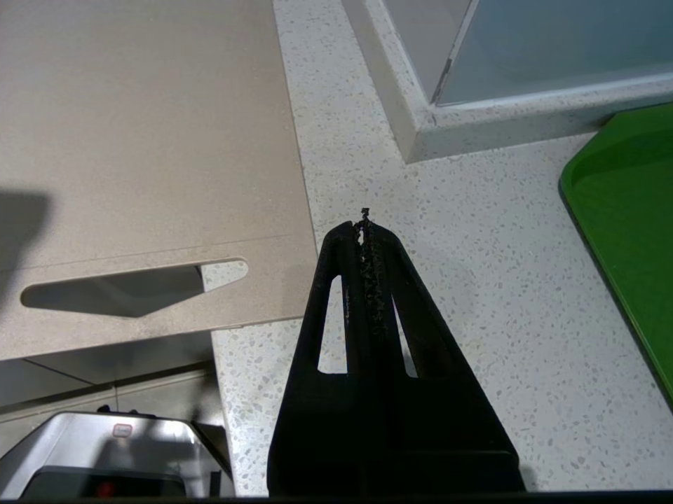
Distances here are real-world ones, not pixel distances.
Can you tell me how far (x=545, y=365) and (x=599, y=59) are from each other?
0.730 feet

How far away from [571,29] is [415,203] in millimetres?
148

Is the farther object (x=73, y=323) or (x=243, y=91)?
(x=243, y=91)

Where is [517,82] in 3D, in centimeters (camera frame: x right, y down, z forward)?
(12.9, -12.1, 32.6)

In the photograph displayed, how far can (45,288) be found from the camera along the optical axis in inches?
11.51

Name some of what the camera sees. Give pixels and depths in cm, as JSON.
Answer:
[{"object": "cutting board", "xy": [134, 141], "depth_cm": 33.2}, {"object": "speckled pale countertop", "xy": [498, 295], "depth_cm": 30.8}]

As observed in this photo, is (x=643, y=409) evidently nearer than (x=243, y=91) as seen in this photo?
Yes

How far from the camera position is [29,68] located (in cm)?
35.3

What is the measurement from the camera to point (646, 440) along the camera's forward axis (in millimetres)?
278

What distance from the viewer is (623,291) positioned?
309 mm

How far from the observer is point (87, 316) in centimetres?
28.0

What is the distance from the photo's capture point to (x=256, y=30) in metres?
0.378

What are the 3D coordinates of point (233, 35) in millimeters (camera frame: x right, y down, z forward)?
(-88, -184, 374)

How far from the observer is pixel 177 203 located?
315mm

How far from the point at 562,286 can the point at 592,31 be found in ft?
0.561

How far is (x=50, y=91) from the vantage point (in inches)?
13.57

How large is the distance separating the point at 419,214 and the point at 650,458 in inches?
8.14
